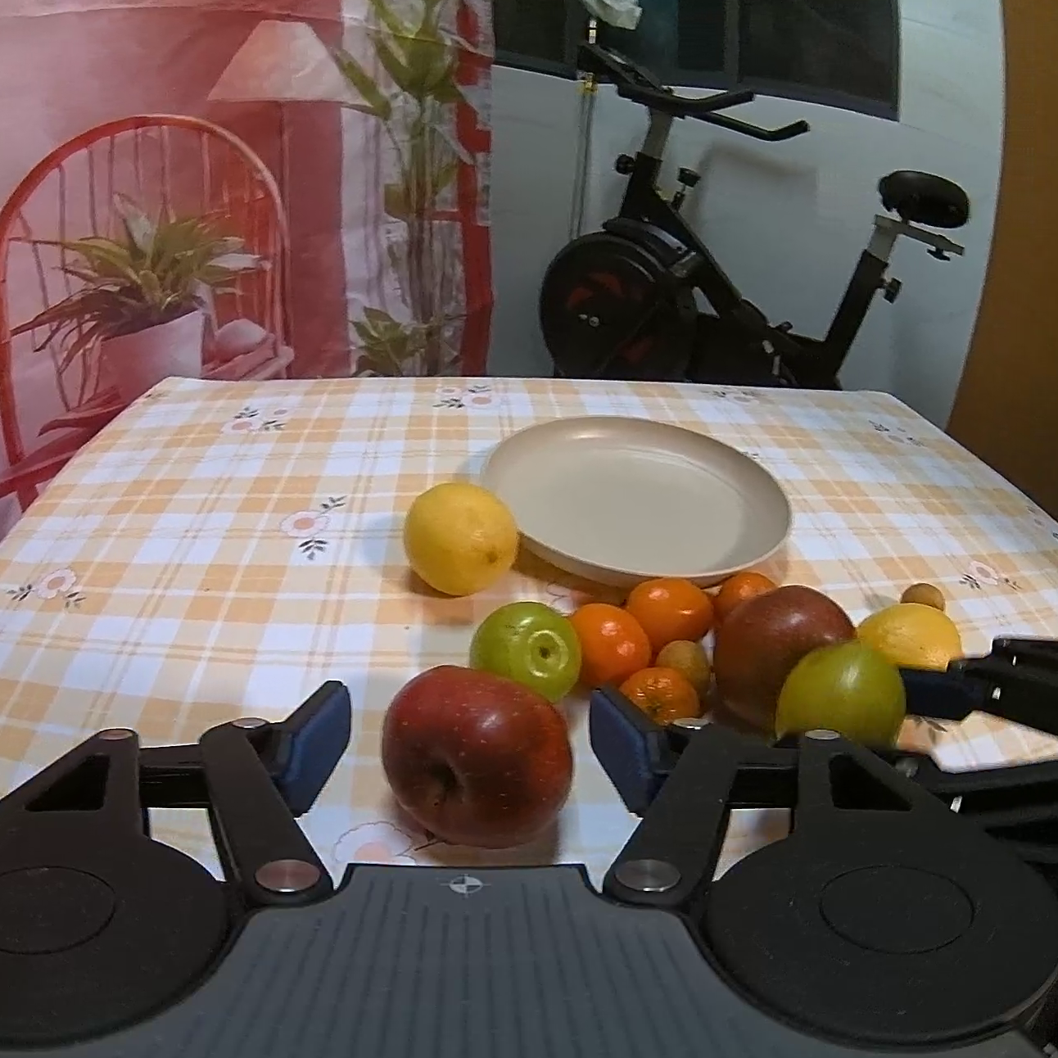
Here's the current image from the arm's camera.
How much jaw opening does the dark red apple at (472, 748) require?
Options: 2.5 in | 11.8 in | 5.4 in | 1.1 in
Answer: 2.5 in
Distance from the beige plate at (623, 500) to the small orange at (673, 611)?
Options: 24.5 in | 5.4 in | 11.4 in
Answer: 5.4 in
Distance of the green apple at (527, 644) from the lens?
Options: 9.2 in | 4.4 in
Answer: 9.2 in
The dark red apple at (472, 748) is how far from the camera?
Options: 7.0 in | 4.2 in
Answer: 7.0 in
